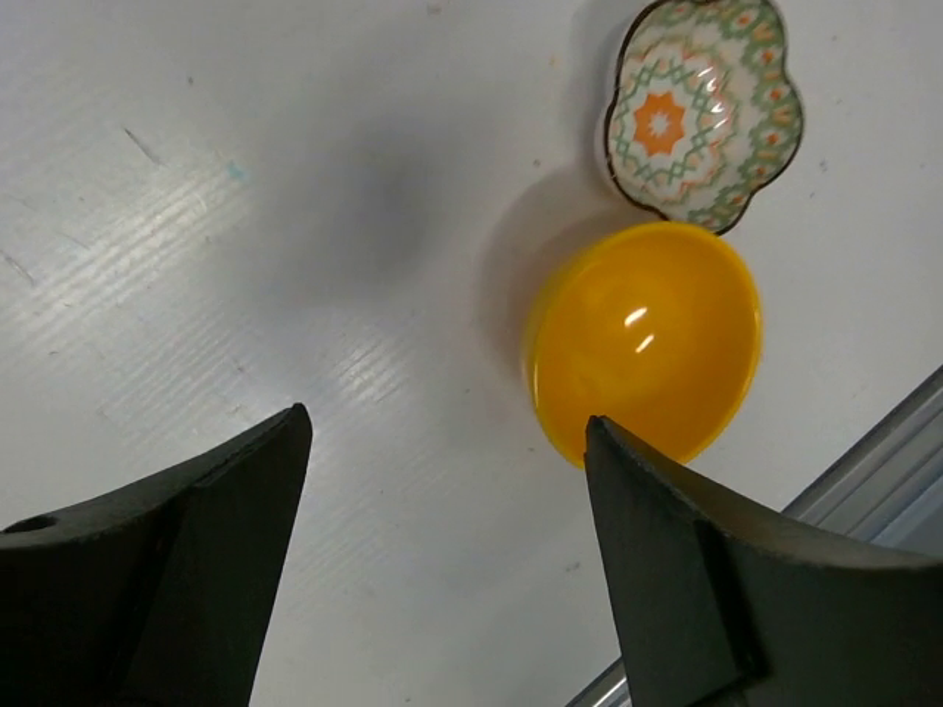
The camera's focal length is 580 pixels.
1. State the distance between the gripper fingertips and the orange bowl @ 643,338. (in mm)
164
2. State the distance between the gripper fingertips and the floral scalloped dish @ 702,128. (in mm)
213
